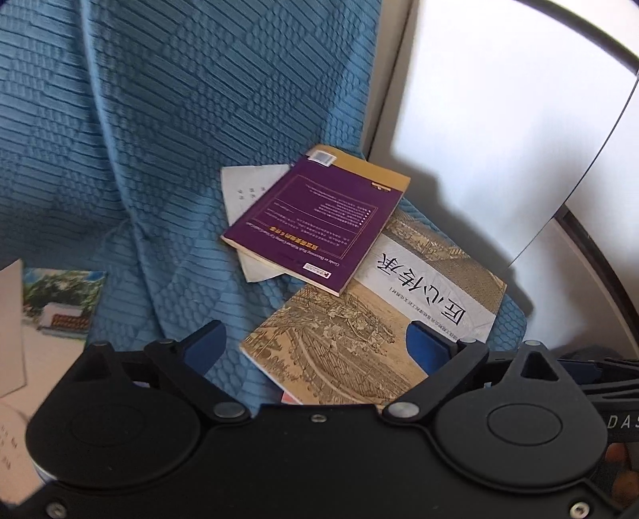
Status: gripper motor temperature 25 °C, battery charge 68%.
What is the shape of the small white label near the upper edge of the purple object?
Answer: Rectangular
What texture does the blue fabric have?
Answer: Raised, quilted geometric lines
Depth to the blue quilted seat cushion located at (159,119), please.
Answer: Maybe 32.5 centimetres.
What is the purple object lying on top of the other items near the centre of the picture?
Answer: A book
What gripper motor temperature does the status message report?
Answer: The reported gripper motor temperature is 25 °C.
Let me know the depth of the white sheet located at (243,187).
Answer: Approximately 42.6 centimetres.
